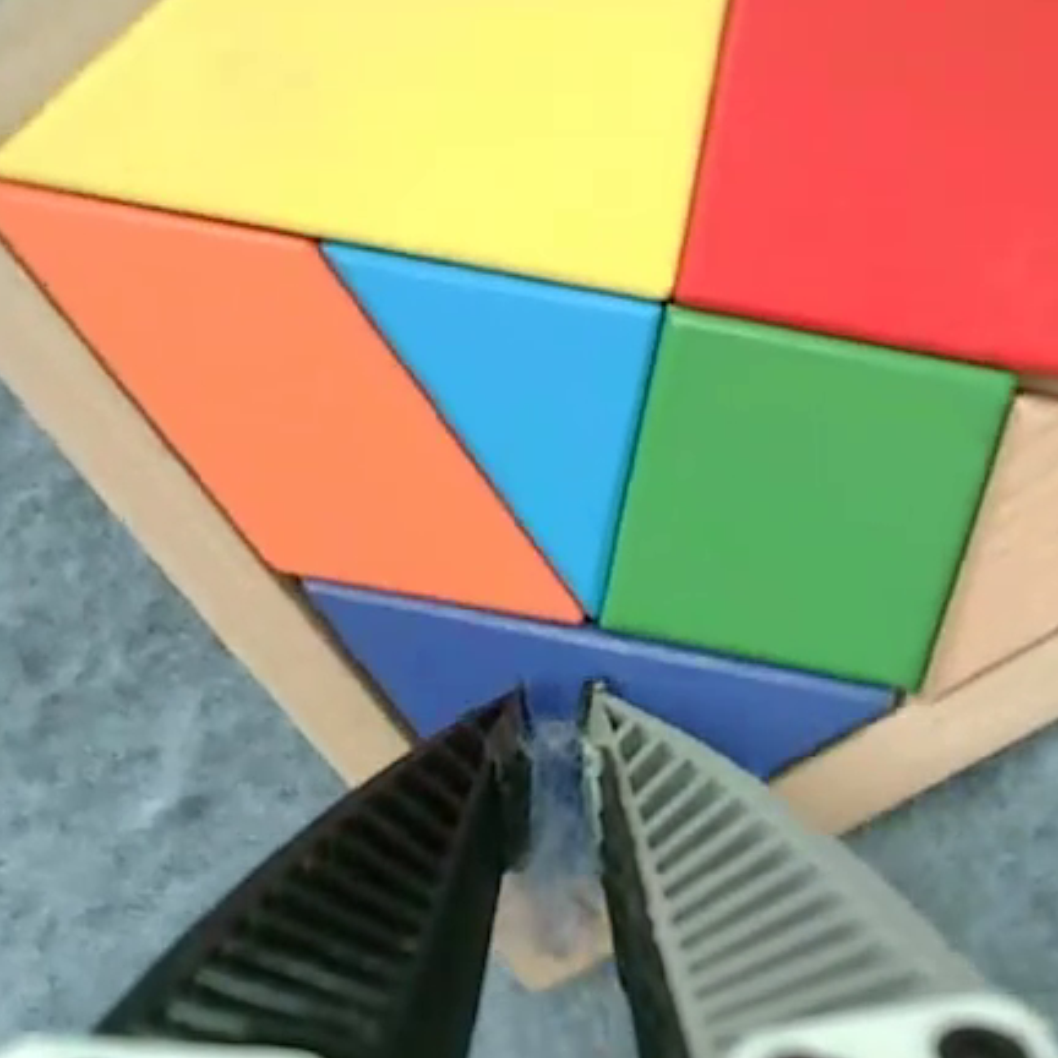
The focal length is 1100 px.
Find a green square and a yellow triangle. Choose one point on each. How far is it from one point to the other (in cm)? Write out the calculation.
Green square: at (802, 503), depth ≈ 11.5 cm
Yellow triangle: at (397, 118), depth ≈ 10.4 cm
Difference in the image plane ≈ 5.4 cm
Depth difference = 11.5 - 10.4 = 1.1 cm
Total distance = √(difference in the image plane² + depth difference²) = √(5.4² + 1.1²) = 5.5 cm
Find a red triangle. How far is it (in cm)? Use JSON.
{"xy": [985, 170], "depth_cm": 10.2}
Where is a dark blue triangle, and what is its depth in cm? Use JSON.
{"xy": [615, 682], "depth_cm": 12.4}
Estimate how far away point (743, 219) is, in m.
0.10
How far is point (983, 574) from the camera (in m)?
0.12
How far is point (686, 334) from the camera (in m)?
0.11
